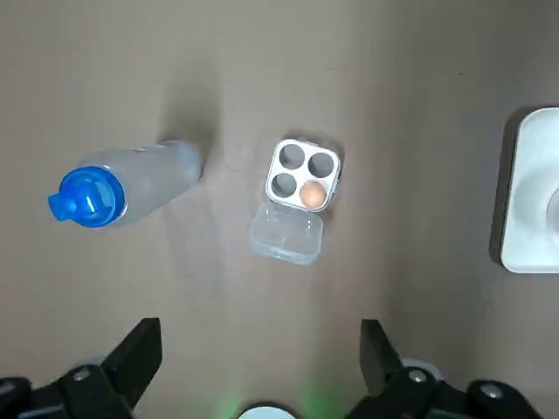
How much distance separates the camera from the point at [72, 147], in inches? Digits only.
22.7
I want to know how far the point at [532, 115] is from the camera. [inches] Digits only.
19.7
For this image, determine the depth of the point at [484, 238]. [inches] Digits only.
22.2
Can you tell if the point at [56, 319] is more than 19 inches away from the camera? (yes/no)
Yes
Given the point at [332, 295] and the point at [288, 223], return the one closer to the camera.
point at [288, 223]
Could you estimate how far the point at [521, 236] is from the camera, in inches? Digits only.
21.9
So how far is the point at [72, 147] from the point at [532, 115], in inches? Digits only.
29.0
